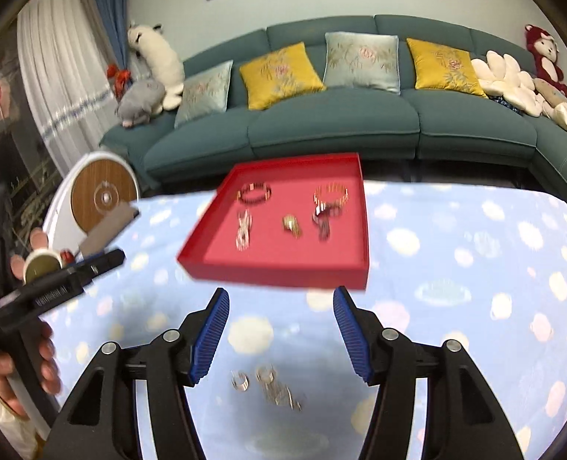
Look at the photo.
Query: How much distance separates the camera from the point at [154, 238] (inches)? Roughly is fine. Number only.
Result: 16
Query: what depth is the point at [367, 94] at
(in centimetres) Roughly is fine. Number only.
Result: 84
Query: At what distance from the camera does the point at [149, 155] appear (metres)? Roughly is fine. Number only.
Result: 1.09
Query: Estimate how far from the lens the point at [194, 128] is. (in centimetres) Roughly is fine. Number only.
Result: 107
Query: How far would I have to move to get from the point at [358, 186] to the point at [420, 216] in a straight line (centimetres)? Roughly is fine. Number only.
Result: 12
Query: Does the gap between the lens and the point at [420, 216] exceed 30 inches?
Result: No
